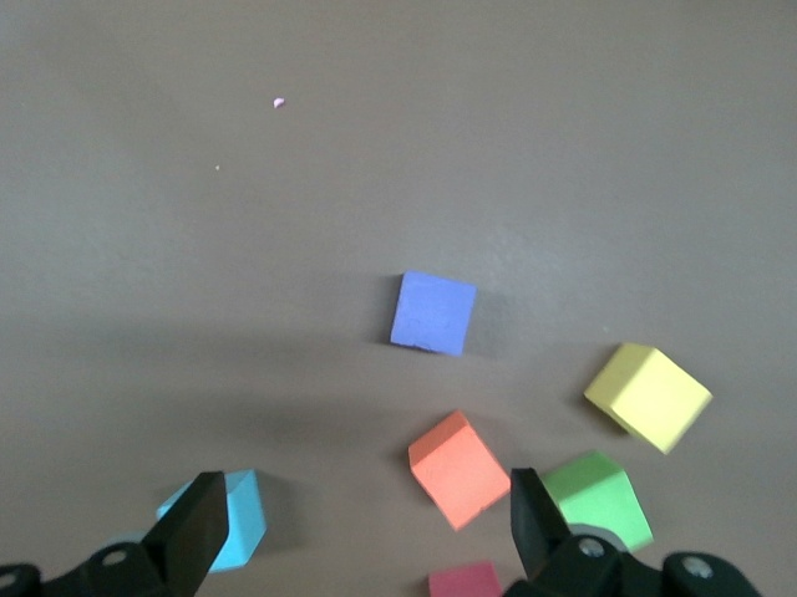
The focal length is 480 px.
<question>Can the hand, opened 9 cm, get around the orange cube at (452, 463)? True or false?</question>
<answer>true</answer>
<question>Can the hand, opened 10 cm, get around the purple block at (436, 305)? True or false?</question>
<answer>true</answer>
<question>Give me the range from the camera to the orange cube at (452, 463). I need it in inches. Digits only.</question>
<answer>15.2</answer>
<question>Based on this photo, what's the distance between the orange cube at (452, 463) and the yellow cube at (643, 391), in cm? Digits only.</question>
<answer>16.4</answer>
